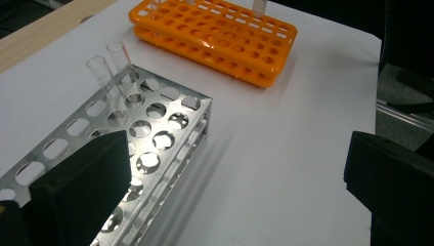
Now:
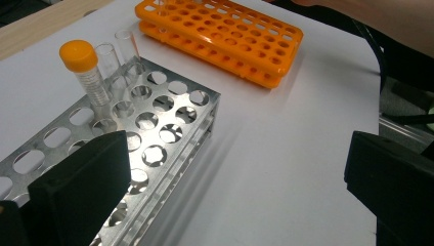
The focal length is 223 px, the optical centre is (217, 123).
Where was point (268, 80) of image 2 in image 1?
[263, 79]
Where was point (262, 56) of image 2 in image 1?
[255, 56]
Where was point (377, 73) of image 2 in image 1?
[375, 65]
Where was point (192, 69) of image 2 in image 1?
[188, 71]
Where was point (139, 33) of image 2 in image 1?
[134, 37]
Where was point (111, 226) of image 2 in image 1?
[109, 231]
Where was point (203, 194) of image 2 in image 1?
[200, 195]
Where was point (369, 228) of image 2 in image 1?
[364, 223]
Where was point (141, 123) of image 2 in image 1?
[136, 131]
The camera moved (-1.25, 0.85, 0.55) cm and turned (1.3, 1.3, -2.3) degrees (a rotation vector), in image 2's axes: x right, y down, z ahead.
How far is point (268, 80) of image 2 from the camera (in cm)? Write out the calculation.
Match in image 1: (263, 79)
Lens distortion: small
With the camera's turn undone = (263, 79) rotated by (-1.3, -1.3, 2.3) degrees = (259, 86)
Shift in x = 259 − 268 = -9 px, too small to triangulate
Depth ≈ 31.7 cm
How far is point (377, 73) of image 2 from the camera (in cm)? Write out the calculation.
Match in image 1: (375, 65)
Lens distortion: small
With the camera's turn undone = (375, 65) rotated by (-1.3, -1.3, 2.3) degrees = (369, 77)
Shift in x = 369 − 377 = -8 px, too small to triangulate
Depth ≈ 40.2 cm
